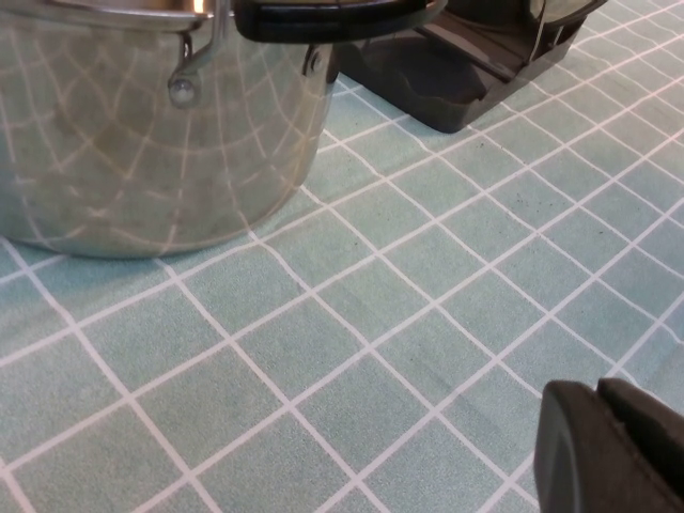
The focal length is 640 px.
Depth estimate for the tabletop at <405, 320>, please. Answer in cm. No need to be exact.
Close to 32cm.
In the actual world, the tabletop at <405, 320> is how far from the surface at <354, 326> in cm? No need to be exact.
3cm
Who's closer to the camera, the surface at <403, 314> or the surface at <94, 484>?
The surface at <94, 484> is closer to the camera.
Who's closer to the camera, the surface at <627, 53> or the surface at <93, 353>?
The surface at <93, 353>, I think.
Which is closer to where the photo was taken from, the surface at <43, 156> or the surface at <354, 326>?
It looks like the surface at <43, 156> is nearer.
Let me know the depth of the surface at <49, 289>. Answer in cm. No need to be exact.
Its depth is about 29cm.
From the surface at <93, 353>, how far is the surface at <403, 314> in cm? No need to be exact.
Approximately 14cm.
